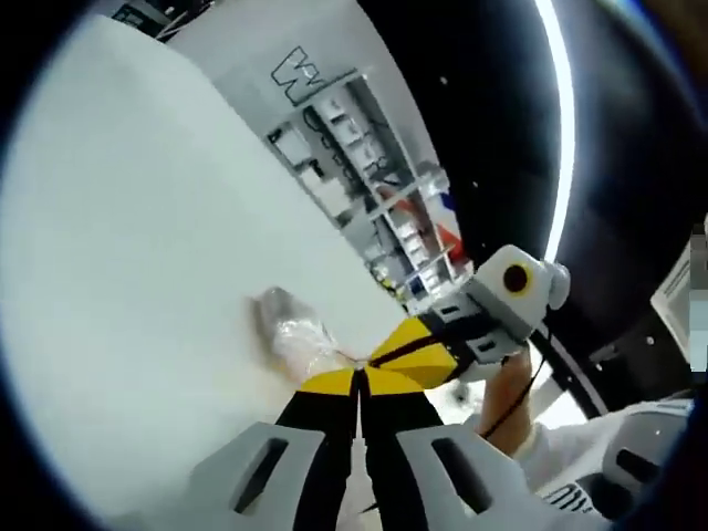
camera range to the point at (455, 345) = 15.9 cm.
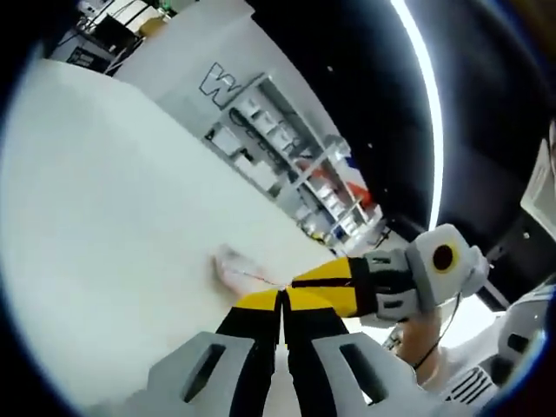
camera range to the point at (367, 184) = 444.8 cm.
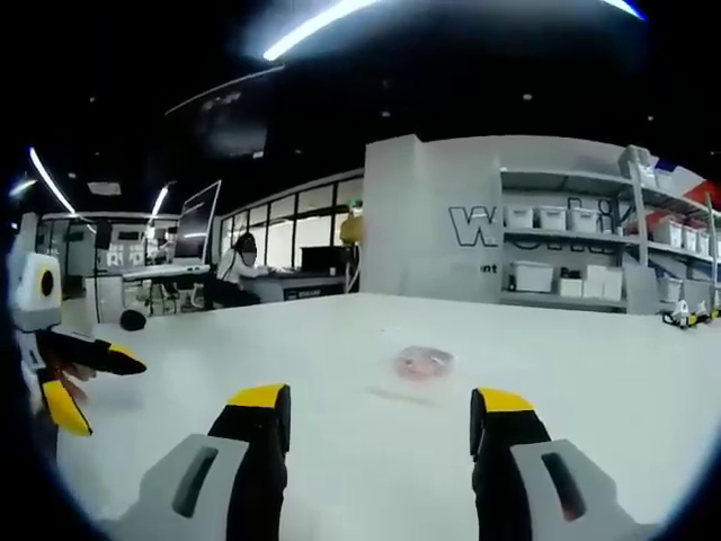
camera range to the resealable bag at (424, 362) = 29.7 cm.
